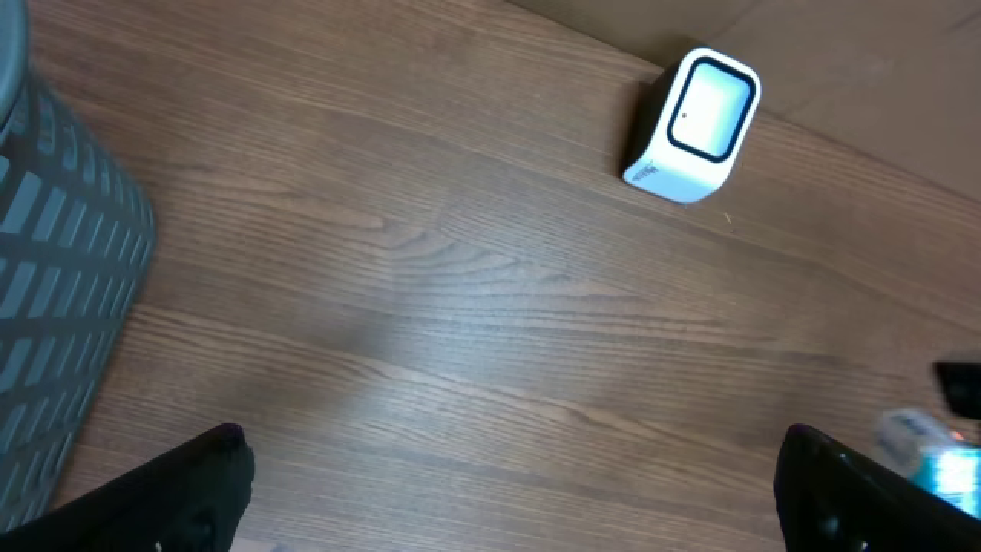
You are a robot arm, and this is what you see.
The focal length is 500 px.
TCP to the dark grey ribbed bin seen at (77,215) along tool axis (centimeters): 16
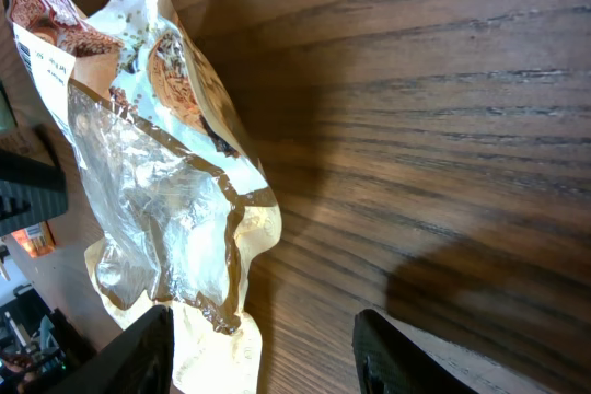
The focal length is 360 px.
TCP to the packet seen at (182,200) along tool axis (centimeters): 3
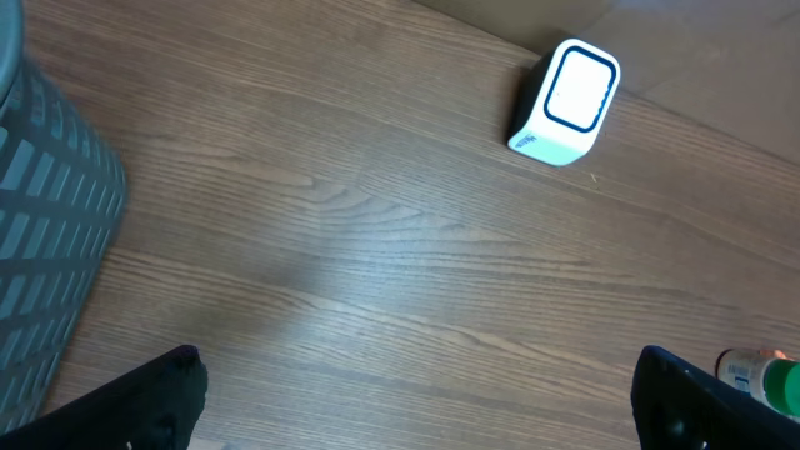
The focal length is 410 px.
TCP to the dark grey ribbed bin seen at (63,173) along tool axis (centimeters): 16
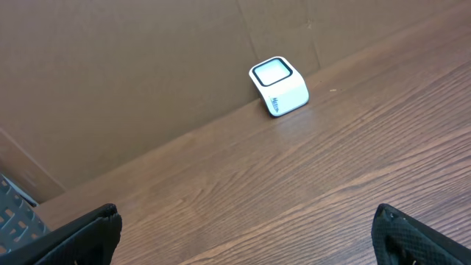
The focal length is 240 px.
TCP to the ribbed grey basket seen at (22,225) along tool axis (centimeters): 14
